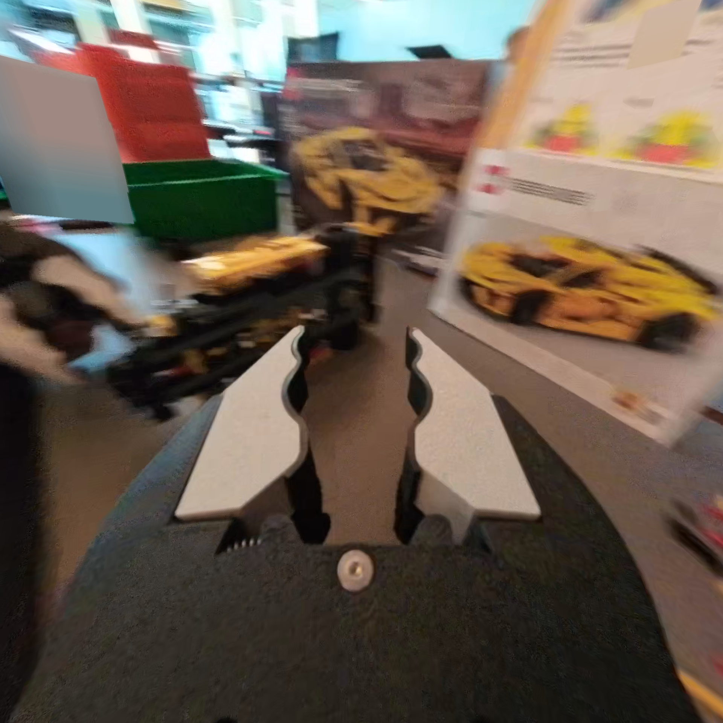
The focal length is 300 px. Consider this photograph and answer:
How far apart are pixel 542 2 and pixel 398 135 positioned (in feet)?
0.625

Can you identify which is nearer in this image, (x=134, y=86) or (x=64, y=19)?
(x=134, y=86)

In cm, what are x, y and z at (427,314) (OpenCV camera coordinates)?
(9.2, -6.6, 42.3)

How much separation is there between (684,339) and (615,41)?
284mm

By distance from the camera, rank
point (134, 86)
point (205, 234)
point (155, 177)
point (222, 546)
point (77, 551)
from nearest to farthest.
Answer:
point (222, 546)
point (77, 551)
point (205, 234)
point (155, 177)
point (134, 86)

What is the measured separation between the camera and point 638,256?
0.853 ft

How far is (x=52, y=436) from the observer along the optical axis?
243mm

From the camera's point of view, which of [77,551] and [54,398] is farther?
[54,398]

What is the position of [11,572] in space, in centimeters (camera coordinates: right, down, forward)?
(-18.9, 11.4, 16.4)

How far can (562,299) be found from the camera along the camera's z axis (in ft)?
1.005

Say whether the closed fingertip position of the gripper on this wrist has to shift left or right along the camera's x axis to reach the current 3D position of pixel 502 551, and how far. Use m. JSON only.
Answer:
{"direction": "right", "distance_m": 0.027}

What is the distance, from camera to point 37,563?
17.8cm

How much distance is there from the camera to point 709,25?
245mm

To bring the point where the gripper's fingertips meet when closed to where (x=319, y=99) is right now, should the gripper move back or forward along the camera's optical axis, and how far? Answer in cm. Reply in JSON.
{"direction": "forward", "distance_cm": 34.1}

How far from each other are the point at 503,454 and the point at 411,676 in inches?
1.90

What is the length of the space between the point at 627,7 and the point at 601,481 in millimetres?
422

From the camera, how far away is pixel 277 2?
4358mm

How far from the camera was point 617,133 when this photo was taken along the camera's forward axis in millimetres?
287

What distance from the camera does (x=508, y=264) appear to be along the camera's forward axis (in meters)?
0.333

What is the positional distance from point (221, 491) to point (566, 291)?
347mm

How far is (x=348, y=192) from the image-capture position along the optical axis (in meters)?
0.537

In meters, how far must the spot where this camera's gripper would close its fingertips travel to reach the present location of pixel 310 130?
0.548

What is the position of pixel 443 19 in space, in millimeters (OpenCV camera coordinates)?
(906, -3801, 3370)

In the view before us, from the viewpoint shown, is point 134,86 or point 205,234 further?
point 134,86

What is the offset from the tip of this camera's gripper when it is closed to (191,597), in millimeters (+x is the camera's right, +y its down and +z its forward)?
(-25, 51, -106)

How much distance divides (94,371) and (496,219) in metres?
0.443

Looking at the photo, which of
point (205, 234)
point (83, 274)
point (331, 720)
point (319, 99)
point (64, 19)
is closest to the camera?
point (331, 720)
